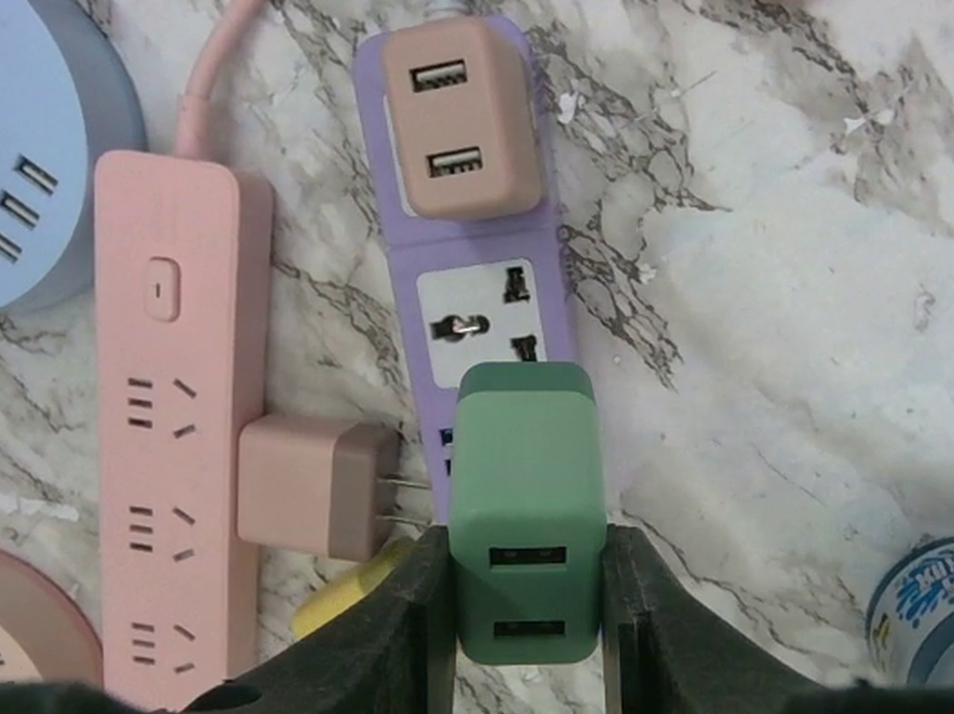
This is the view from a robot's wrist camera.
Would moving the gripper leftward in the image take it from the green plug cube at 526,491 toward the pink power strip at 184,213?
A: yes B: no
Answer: A
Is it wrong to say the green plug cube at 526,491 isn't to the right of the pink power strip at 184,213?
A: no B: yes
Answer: B
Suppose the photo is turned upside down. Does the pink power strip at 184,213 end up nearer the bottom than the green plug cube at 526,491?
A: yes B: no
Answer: A
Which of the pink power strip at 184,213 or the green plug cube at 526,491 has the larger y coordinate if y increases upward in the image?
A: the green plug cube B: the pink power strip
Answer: B
